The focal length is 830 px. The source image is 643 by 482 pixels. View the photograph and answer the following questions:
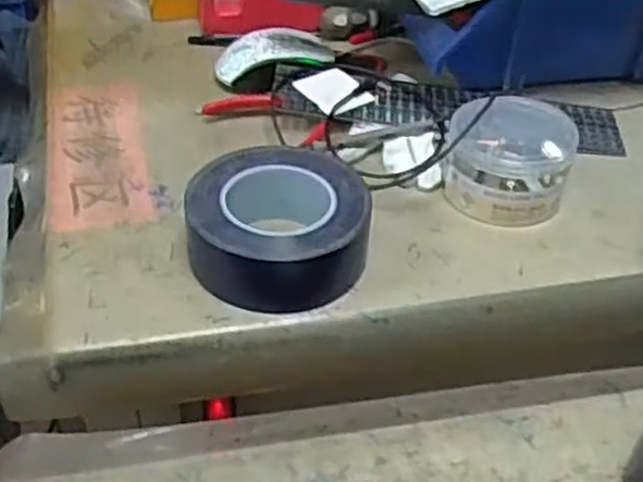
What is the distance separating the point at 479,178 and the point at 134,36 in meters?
0.419

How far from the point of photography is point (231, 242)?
0.555 metres

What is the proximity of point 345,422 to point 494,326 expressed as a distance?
0.148 metres

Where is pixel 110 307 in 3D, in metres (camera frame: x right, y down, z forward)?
(-0.148, 0.046, 0.578)

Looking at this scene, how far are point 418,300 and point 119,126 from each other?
0.323 meters

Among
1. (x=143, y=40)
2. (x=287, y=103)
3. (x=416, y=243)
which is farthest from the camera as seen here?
(x=143, y=40)

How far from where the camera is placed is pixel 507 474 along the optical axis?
1.632ft

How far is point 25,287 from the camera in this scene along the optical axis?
591mm

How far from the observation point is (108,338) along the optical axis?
0.559m

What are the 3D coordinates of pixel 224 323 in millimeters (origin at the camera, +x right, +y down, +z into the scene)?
(-67, 57, 573)

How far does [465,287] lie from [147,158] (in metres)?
0.290

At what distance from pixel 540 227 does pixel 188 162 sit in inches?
11.55

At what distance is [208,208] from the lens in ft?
1.923

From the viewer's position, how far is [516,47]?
0.773 m

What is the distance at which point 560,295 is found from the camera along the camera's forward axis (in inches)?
24.27

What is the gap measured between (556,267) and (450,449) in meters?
0.189

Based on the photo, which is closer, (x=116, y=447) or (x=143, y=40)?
(x=116, y=447)

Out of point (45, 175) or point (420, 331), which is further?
point (45, 175)

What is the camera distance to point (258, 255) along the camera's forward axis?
22.31 inches

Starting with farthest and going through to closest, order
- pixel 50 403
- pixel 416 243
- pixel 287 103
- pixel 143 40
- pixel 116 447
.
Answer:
1. pixel 143 40
2. pixel 287 103
3. pixel 416 243
4. pixel 50 403
5. pixel 116 447

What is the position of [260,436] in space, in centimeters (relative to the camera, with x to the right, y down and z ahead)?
(-3.8, 12.1, 51.4)

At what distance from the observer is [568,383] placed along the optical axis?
22.30 inches

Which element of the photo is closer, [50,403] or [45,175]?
[50,403]
